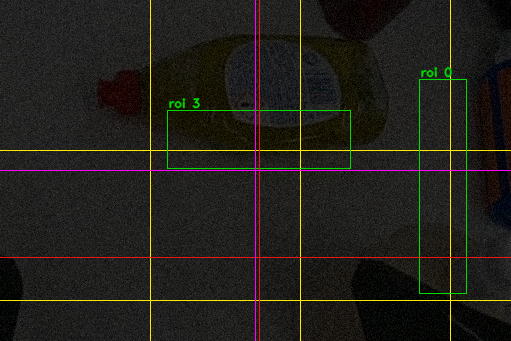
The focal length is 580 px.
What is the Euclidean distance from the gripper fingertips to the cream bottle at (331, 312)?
21.1 centimeters
